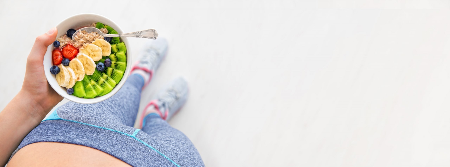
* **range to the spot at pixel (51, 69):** 51.4 centimetres
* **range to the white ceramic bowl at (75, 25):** 52.4 centimetres
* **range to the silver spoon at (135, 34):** 55.1 centimetres
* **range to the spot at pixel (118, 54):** 53.7 centimetres
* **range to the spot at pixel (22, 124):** 55.1 centimetres
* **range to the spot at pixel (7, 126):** 53.2 centimetres
